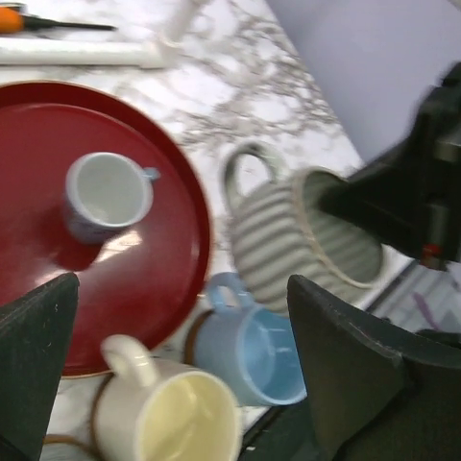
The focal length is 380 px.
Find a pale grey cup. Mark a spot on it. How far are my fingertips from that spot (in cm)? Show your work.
Where the fingertips would meet: at (182, 282), depth ≈ 14.9 cm
Pale grey cup: at (109, 191), depth ≈ 36.4 cm
Ahead = object depth - fingertip depth = 36.4 - 14.9 = 21.5 cm
Right of the fingertips ≈ -7.9 cm
Down from the fingertips ≈ -6.1 cm
Total distance = √(ahead² + right² + down²) = √(21.5² + (-7.9)² + (-6.1)²) = 23.7 cm
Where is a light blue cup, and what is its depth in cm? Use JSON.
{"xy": [241, 352], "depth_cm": 32.9}
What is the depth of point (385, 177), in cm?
22.2
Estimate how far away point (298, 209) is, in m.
0.22
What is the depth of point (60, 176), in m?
0.40
